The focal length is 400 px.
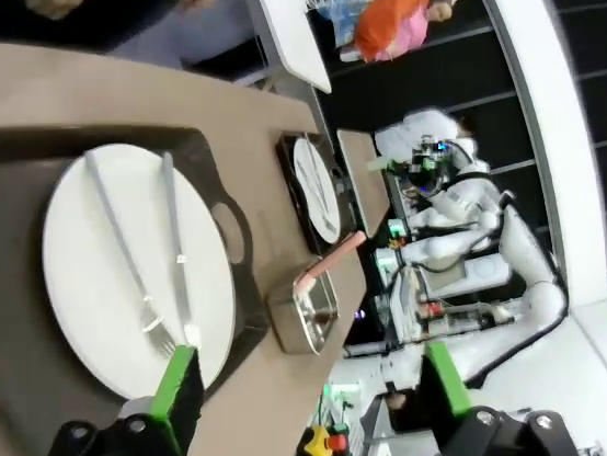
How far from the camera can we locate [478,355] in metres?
0.951

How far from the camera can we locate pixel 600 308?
3547 mm

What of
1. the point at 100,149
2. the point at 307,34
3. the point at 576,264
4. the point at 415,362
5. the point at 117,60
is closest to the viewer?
the point at 100,149

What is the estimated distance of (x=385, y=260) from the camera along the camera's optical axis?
2.148 metres

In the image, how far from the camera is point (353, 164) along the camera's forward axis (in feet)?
6.798

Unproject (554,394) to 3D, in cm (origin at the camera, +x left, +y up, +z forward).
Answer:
(-219.6, -142.6, 276.8)

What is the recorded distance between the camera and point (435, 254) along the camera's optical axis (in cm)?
216.3

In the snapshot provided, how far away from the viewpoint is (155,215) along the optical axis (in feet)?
1.276

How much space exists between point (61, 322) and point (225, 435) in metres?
0.254

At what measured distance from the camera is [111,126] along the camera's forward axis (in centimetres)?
33.8

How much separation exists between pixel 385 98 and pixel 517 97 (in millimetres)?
1521

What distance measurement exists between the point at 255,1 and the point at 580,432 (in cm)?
342.8

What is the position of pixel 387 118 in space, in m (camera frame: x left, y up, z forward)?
(-0.946, 1.239, 4.336)

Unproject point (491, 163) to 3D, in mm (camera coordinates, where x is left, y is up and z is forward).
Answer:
(-2106, 734, 4099)

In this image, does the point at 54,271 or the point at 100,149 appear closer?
the point at 54,271

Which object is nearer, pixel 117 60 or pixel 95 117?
pixel 95 117

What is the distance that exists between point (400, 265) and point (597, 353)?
260.6 centimetres

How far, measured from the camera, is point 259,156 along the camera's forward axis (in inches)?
28.17

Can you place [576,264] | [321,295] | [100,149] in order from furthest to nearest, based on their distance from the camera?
[576,264] → [321,295] → [100,149]

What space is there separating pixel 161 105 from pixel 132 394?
35.0cm

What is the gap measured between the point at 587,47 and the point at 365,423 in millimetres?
4480

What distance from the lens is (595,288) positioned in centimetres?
379.3

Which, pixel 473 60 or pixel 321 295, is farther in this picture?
pixel 473 60
